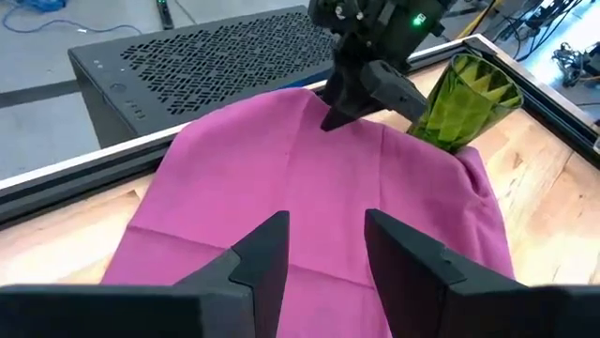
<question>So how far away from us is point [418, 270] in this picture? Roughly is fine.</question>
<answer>7 centimetres.</answer>
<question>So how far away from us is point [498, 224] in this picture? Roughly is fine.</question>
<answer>32 centimetres.</answer>
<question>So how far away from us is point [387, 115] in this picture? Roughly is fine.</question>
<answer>42 centimetres.</answer>
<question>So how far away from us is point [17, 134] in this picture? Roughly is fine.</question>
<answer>100 centimetres.</answer>
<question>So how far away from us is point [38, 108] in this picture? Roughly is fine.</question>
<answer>108 centimetres.</answer>
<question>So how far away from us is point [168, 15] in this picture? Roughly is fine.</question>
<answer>160 centimetres.</answer>
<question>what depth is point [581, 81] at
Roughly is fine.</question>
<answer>293 centimetres.</answer>
